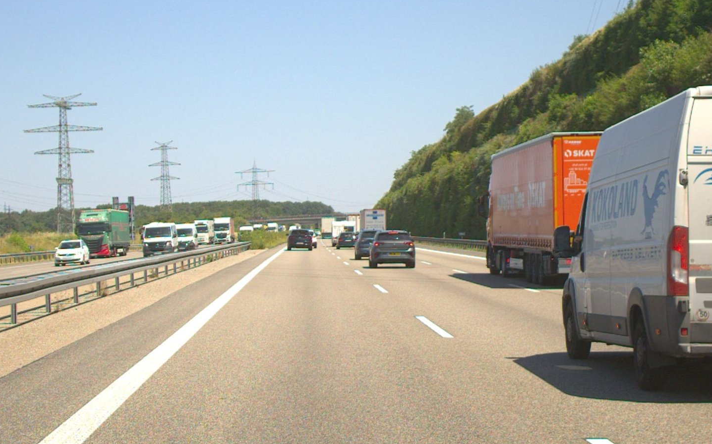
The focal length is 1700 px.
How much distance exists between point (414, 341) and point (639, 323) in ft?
23.1

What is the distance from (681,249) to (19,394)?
6.14 metres

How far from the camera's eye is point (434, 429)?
13.1m

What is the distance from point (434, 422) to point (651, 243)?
11.4 ft

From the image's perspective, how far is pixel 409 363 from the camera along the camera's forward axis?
19.6 m

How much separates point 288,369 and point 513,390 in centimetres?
327

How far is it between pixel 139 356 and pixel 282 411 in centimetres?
637

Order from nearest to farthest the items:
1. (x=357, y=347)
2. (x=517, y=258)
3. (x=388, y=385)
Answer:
(x=388, y=385), (x=357, y=347), (x=517, y=258)

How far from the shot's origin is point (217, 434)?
12700 millimetres

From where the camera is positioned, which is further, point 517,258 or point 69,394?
point 517,258

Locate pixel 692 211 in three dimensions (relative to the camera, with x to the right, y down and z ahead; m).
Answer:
(2.84, -0.09, 14.41)

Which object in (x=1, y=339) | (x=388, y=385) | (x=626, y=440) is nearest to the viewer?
(x=626, y=440)

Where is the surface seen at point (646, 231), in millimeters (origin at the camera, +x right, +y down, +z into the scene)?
(2798, 97, 16456)

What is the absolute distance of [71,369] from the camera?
18.5 m

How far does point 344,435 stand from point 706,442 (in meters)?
2.63

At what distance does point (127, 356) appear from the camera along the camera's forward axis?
2036cm

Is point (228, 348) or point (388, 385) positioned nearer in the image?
point (388, 385)

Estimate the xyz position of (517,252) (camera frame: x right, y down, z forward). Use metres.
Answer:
(5.24, 0.98, 55.40)

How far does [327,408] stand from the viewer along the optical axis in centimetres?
1463

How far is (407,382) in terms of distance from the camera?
56.6 ft

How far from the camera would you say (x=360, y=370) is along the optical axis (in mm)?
18707

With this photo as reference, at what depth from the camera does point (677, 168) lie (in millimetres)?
15139

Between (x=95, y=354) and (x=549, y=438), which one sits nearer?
(x=549, y=438)
